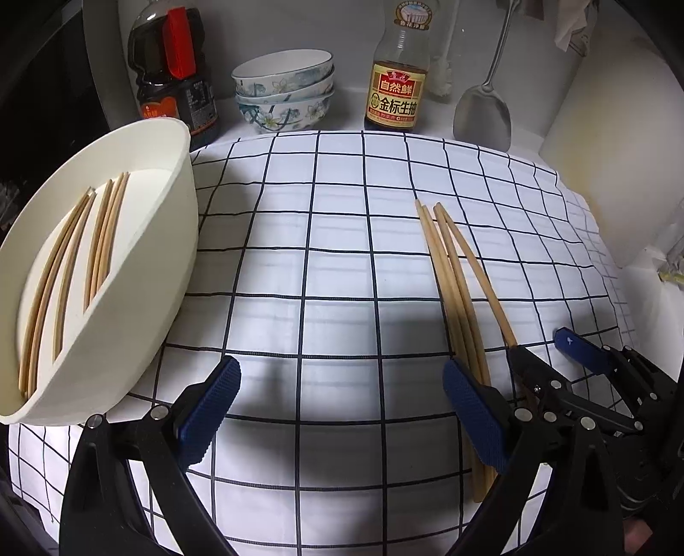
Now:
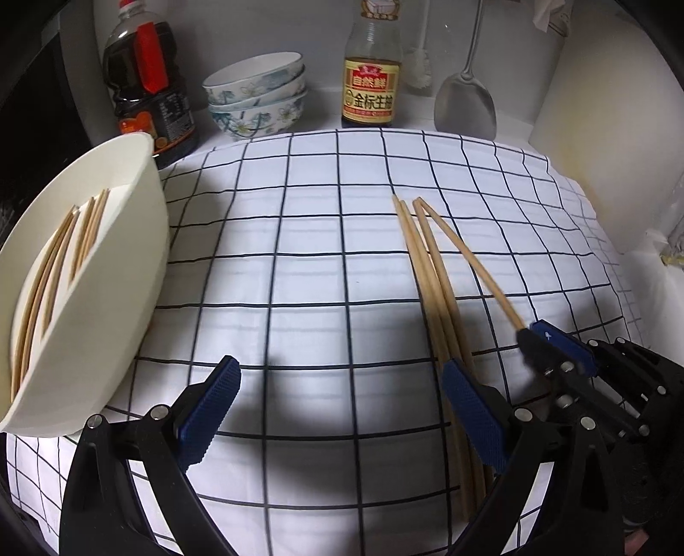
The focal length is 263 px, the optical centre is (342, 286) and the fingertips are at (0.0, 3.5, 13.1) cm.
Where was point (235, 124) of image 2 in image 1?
[263, 117]
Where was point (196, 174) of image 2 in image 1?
[221, 164]
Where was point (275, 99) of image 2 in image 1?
[305, 96]
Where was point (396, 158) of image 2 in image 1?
[419, 164]
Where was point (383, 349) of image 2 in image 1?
[406, 342]
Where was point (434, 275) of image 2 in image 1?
[453, 277]
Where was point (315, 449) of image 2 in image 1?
[344, 433]
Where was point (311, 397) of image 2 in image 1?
[340, 384]
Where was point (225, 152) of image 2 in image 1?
[251, 143]
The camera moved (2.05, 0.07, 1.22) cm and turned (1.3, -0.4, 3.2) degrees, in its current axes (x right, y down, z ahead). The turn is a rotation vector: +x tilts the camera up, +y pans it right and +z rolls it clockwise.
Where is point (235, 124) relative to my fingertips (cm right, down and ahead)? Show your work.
In image 1: (263, 117)
Lens distortion: too large to triangulate
Estimated depth: about 22.3 cm
Right of the camera: about -11.3 cm
Down from the camera: about -17.1 cm
From the fingertips = (right, down, depth) - fingertips = (-11.3, -17.1, 22.3) - (0.0, 3.5, 13.1) = (-11.3, -20.6, 9.2) cm
Between the fingers? no
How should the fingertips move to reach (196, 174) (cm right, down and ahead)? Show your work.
In image 1: (221, 164)
Lens distortion: too large to triangulate
Estimated depth: about 22.4 cm
Right of the camera: about -15.1 cm
Down from the camera: about -11.6 cm
From the fingertips = (right, down, depth) - fingertips = (-15.1, -11.6, 22.4) - (0.0, 3.5, 13.1) = (-15.1, -15.1, 9.3) cm
Between the fingers? no
